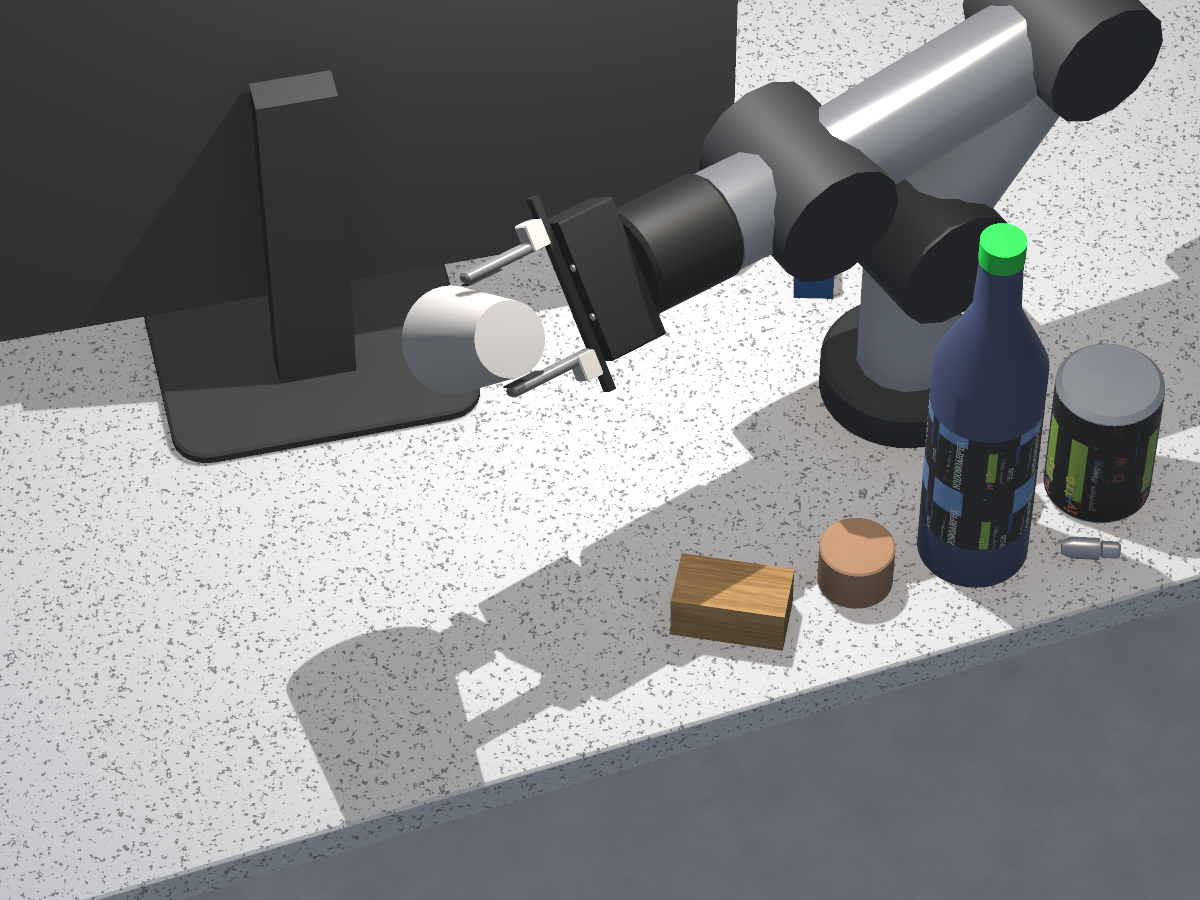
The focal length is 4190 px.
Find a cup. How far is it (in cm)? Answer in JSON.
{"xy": [470, 339], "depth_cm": 260.6}
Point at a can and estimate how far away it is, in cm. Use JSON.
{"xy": [1103, 433], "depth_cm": 280.6}
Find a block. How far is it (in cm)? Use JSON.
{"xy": [731, 601], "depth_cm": 279.0}
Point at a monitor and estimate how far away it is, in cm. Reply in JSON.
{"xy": [318, 179], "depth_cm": 281.1}
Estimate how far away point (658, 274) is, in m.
2.670
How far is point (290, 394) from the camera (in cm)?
294.7
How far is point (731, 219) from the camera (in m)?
2.691
